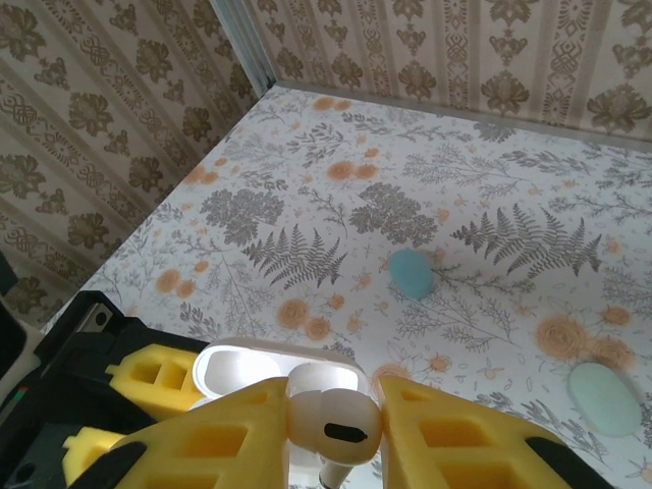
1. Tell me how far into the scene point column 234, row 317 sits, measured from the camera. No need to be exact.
0.51 meters.
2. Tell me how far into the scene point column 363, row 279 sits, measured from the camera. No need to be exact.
0.49 meters.
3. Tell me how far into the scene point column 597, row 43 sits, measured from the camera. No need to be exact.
0.45 meters.
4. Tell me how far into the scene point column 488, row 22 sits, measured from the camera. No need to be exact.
0.51 meters.
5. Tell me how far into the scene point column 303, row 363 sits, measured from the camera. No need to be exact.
0.13 meters.
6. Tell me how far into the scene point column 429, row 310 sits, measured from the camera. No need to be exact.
0.44 meters.
